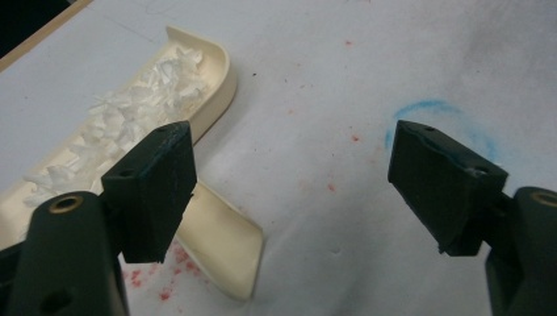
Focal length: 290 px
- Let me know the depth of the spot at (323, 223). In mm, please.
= 129
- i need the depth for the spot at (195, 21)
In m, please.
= 0.244
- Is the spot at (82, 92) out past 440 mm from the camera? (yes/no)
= no
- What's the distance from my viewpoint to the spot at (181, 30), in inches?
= 8.1
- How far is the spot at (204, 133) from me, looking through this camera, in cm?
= 17.6
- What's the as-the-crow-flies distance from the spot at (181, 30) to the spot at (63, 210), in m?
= 0.173
